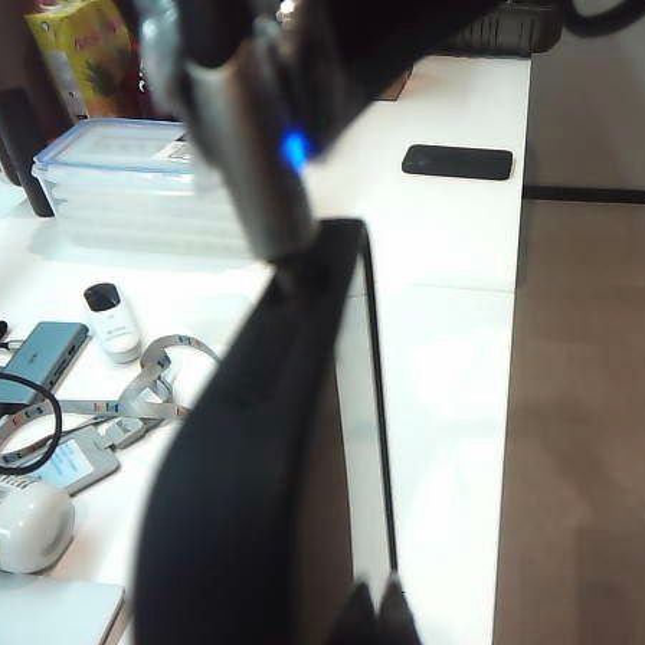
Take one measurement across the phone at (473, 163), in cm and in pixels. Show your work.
Actual span ≈ 16.7 cm
Endpoints: (404, 158), (511, 166)
Apparent span = √((511 - 404)² + (166 - 158)²) = 107 px
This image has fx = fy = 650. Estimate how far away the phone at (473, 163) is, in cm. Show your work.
Depth = focal length · actual span / apparent span = 650 · 16.7 / 107 = 101.4 cm
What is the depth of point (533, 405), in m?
1.662
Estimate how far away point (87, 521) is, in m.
0.537
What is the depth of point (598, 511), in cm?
142.3
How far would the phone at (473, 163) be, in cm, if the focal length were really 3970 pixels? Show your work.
Depth = focal length · actual span / apparent span = 3970 · 16.7 / 107 = 619.6 cm
